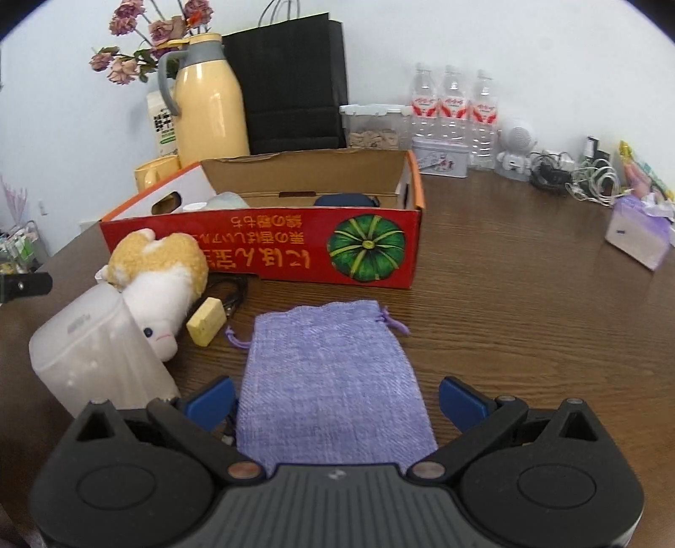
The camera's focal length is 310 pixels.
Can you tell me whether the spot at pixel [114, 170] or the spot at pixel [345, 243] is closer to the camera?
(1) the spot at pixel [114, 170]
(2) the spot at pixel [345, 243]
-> (2)
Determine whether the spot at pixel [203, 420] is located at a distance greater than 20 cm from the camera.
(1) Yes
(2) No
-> (2)
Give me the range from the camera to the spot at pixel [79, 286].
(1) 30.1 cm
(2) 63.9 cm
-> (1)
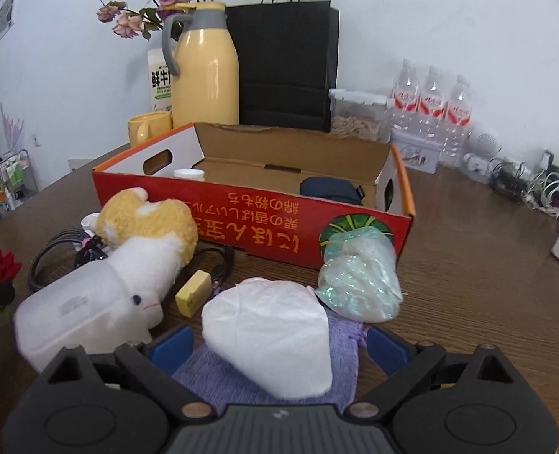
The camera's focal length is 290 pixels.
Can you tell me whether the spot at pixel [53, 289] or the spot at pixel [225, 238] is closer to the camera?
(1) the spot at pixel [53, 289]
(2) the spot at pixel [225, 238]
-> (1)
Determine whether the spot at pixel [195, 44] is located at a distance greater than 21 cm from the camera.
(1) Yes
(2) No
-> (1)
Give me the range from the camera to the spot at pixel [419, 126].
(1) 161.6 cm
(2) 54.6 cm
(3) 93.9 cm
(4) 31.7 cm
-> (2)
